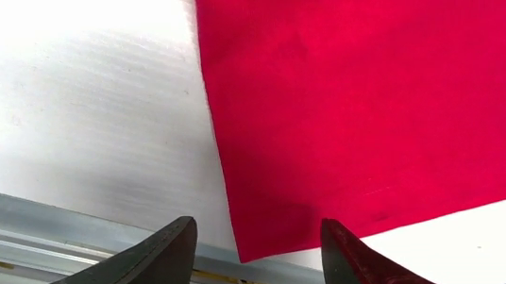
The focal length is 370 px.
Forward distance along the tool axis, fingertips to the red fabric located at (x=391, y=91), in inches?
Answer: 1.7 in.
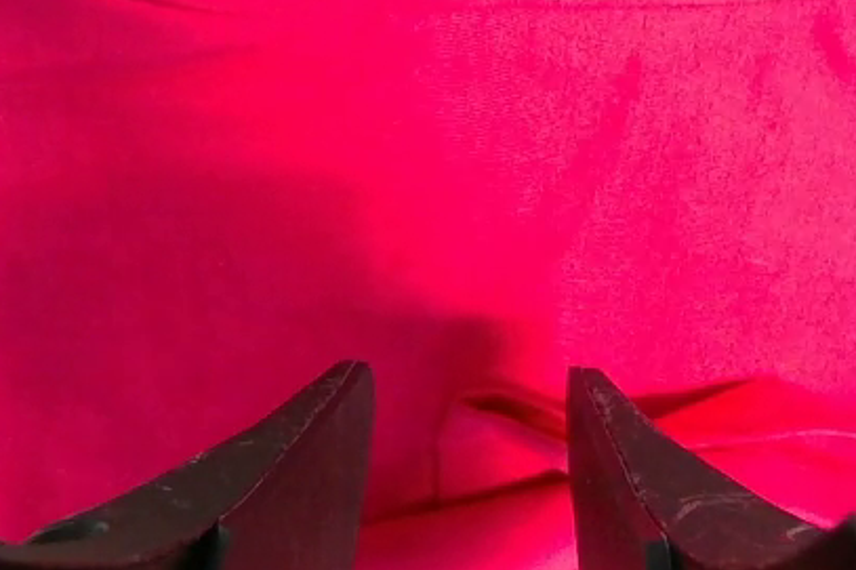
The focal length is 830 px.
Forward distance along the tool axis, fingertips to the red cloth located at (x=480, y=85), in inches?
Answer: 1.6 in.
